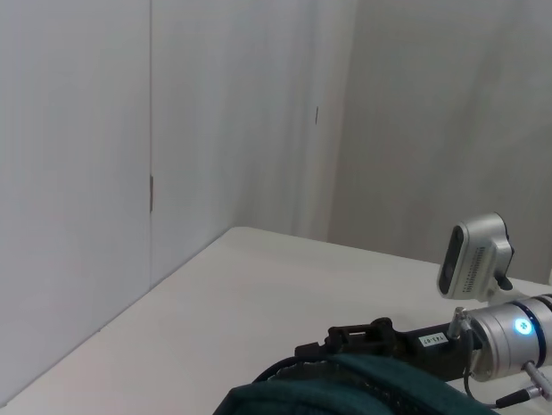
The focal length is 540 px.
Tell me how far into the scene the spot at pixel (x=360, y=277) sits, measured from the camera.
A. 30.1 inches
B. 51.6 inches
A
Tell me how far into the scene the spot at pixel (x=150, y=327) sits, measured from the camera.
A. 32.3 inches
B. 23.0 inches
B
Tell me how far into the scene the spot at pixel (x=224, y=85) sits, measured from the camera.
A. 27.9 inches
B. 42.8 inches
A
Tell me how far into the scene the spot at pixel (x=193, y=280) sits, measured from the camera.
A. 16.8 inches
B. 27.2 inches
B
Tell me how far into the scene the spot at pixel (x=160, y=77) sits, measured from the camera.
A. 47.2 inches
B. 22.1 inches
B
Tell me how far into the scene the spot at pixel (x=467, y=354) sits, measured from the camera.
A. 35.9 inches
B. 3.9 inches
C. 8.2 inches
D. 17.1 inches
D
